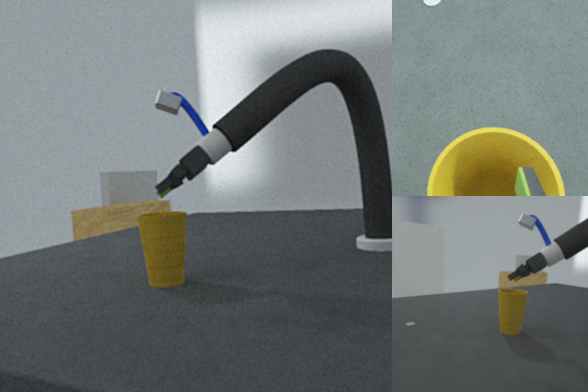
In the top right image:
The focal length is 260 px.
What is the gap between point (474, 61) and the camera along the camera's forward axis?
32.8 centimetres

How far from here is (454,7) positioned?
36.7cm

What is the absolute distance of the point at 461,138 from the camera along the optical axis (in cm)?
16.9

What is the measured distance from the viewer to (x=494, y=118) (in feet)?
0.97

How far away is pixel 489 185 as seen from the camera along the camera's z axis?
0.26m

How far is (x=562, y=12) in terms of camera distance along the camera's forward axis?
0.36 metres
